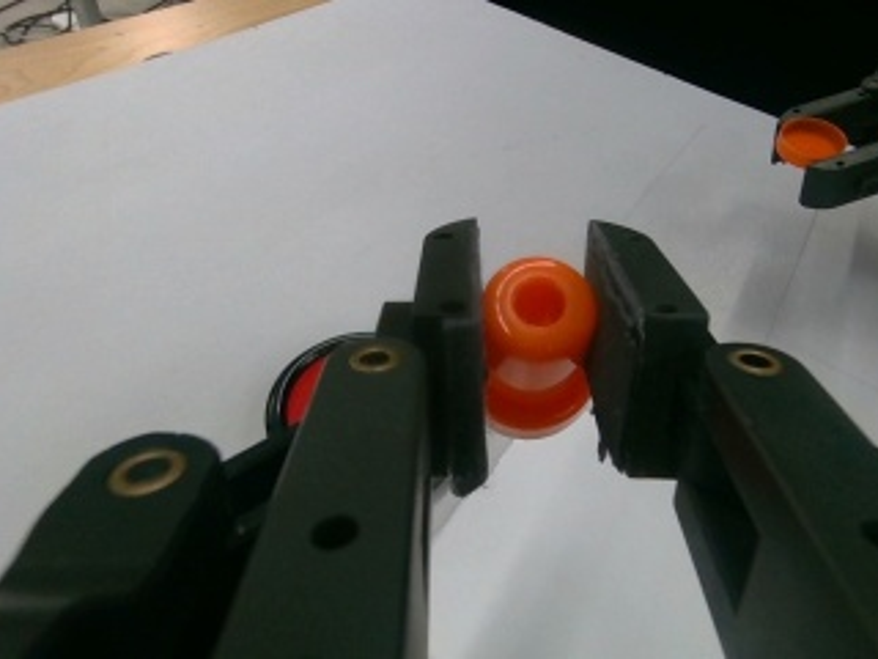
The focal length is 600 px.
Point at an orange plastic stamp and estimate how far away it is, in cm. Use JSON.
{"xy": [536, 295], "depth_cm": 10.0}
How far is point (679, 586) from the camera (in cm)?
19.4
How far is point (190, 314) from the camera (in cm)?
23.5
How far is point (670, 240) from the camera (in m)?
0.323
